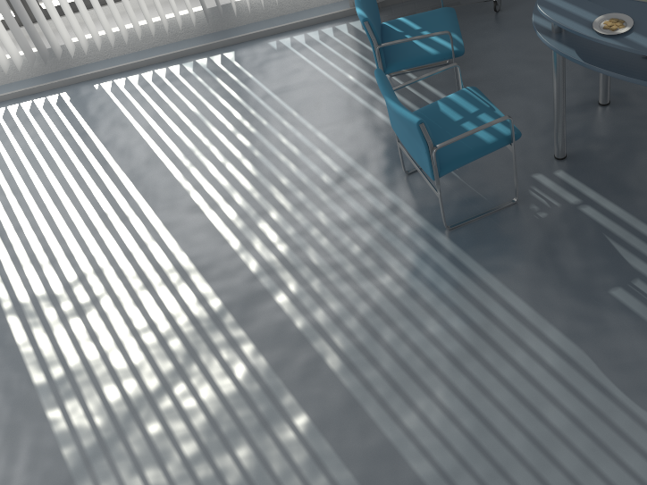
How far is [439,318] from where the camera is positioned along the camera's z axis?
355cm

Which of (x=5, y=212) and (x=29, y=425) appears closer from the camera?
(x=29, y=425)

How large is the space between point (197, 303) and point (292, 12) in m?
2.67

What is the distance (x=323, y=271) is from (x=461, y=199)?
806 millimetres

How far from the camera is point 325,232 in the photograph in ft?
13.4

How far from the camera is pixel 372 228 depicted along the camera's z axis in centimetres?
403

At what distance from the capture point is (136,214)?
453 cm

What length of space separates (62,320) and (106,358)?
42cm

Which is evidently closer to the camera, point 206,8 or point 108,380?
point 108,380

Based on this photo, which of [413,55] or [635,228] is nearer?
[635,228]

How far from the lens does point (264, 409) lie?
3426mm

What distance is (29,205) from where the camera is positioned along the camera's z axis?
4.82m

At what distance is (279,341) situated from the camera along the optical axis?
12.0 feet

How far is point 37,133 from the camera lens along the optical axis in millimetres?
5359

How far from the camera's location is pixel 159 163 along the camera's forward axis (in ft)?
15.8

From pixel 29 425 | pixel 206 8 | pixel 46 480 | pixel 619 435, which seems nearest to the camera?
pixel 619 435

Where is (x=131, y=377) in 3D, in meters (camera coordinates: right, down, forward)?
(-0.89, 0.63, 3.72)

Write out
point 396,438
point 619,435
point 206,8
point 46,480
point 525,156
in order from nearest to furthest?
point 619,435, point 396,438, point 46,480, point 525,156, point 206,8

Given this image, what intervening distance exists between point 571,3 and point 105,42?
356 centimetres

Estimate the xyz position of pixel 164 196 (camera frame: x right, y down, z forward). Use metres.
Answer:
(-0.92, -0.27, 4.59)

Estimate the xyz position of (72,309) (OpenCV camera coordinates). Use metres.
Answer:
(-1.29, 0.35, 4.12)

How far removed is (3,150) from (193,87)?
133 cm

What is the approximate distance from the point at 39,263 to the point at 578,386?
2.93 metres
